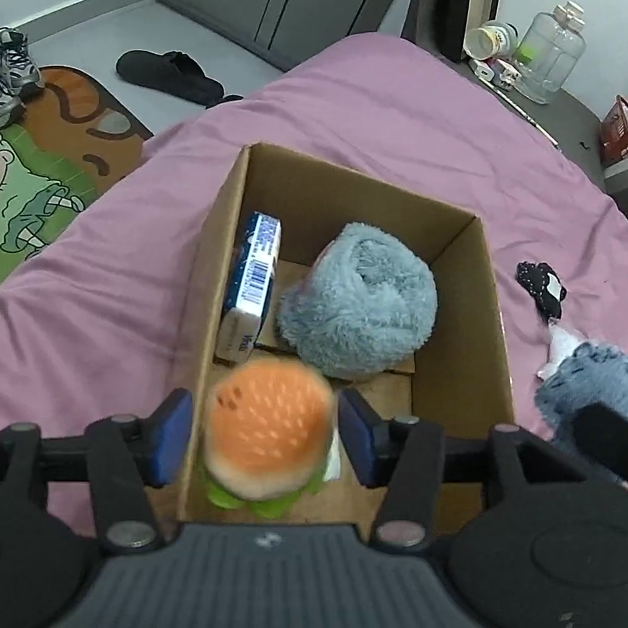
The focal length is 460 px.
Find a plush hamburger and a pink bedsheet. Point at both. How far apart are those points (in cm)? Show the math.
Plush hamburger: at (269, 417), depth ≈ 12.7 cm
Pink bedsheet: at (70, 344), depth ≈ 24.7 cm
Gap across the image ≈ 11.3 cm
Depth gap = 24.7 - 12.7 = 12.0 cm
Distance = √(gap across the image² + depth gap²) = √(11.3² + 12.0²) = 16.5 cm
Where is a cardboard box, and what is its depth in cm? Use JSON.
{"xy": [455, 384], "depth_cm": 25.3}
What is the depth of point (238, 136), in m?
0.374
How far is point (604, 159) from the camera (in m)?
0.721
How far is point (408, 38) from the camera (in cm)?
66.4
